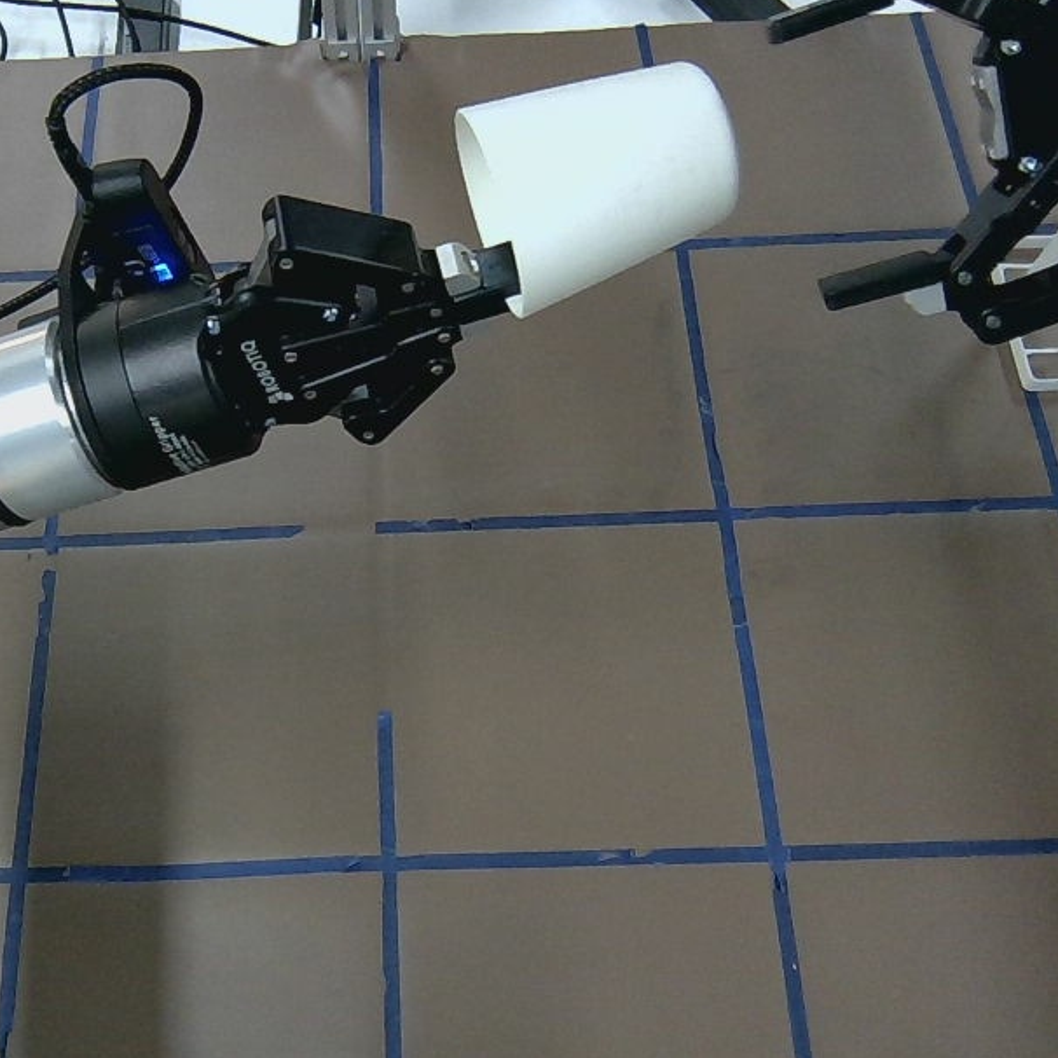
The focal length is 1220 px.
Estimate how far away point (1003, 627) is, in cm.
83.0
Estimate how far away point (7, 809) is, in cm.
81.3
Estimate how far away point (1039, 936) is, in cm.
74.7
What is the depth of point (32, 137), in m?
1.061
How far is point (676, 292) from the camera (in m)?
0.952
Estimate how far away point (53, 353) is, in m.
0.464
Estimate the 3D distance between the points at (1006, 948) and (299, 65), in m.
0.868
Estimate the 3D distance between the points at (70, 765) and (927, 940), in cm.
55.7
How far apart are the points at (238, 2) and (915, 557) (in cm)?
83.4
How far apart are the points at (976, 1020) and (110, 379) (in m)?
0.638
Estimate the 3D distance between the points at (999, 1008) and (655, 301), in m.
0.538
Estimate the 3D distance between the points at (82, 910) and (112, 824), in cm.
5.6
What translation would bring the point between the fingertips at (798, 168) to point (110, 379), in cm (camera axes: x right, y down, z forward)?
-24.5, 6.9, 3.3
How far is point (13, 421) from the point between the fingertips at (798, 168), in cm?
29.9
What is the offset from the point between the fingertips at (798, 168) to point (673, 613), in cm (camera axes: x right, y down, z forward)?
6.6, 17.7, 42.0
